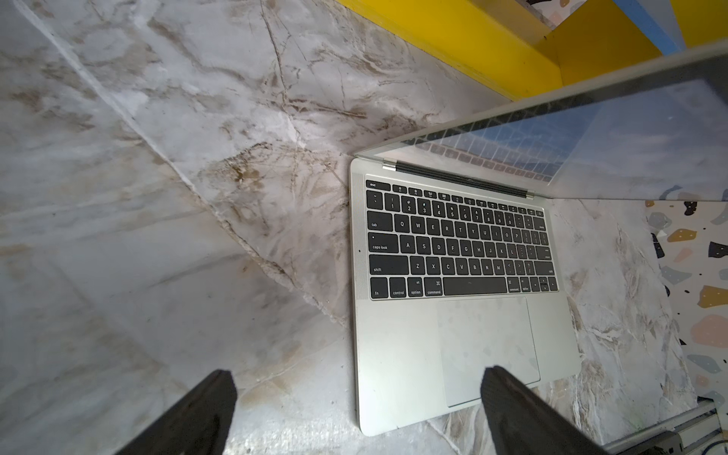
<question>What's the length of the vector from the surface at (242, 60) to the surface at (157, 328)?
[A] 19.6 cm
[B] 9.6 cm
[C] 4.7 cm</question>
<answer>A</answer>
<question>What's the camera depth reading for the surface at (136, 361)?
[A] 14.4 cm
[B] 7.0 cm</question>
<answer>A</answer>
<question>Tell me how far into the scene the surface at (270, 57) sits, measured from the camera.
[A] 32.3 cm
[B] 47.6 cm
[C] 70.2 cm
[D] 21.9 cm</question>
<answer>D</answer>
<question>Work out how far the surface at (137, 86) is from the surface at (136, 361).
[A] 2.3 cm
[B] 8.6 cm
[C] 16.5 cm
[D] 4.5 cm</question>
<answer>C</answer>
<question>Which is farther away in this picture, the surface at (137, 86) or the surface at (101, 314)?
[A] the surface at (101, 314)
[B] the surface at (137, 86)</question>
<answer>B</answer>
<question>From this vantage point, how far off is the surface at (157, 328)?
[A] 7.0 cm
[B] 71.3 cm
[C] 32.8 cm
[D] 15.1 cm</question>
<answer>D</answer>
<question>Which of the surface at (552, 302) or the surface at (242, 60) is the shorter distance from the camera?
[A] the surface at (552, 302)
[B] the surface at (242, 60)</question>
<answer>B</answer>
<question>How far are the surface at (270, 57) and the surface at (552, 302) from each other?
[A] 40.3 cm
[B] 20.7 cm
[C] 78.5 cm</question>
<answer>A</answer>
